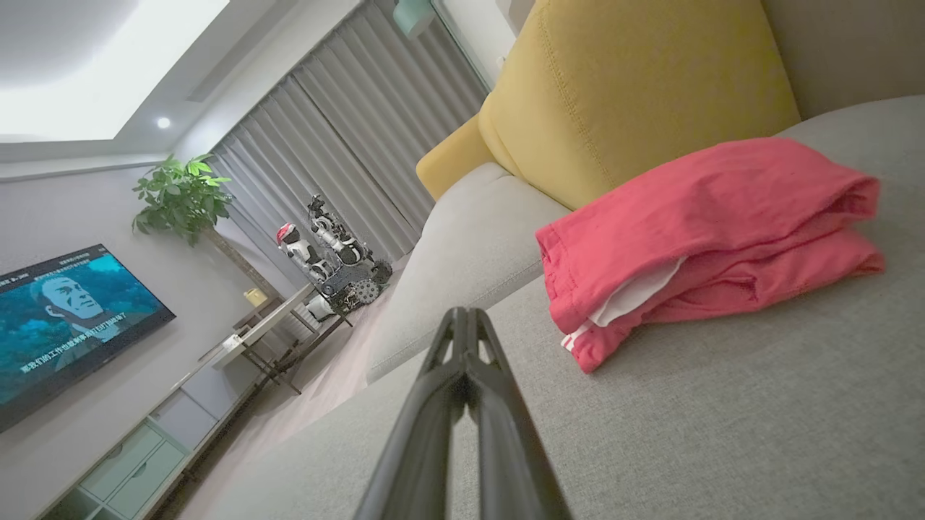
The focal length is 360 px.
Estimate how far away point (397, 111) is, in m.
3.44
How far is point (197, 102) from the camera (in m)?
3.25
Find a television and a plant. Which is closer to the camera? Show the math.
Television: pixel (64, 317), depth ≈ 197.3 cm
Plant: pixel (184, 198), depth ≈ 290.2 cm
Compare the depths: 197.3 < 290.2
Closer to the camera: television
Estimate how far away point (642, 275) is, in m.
0.23
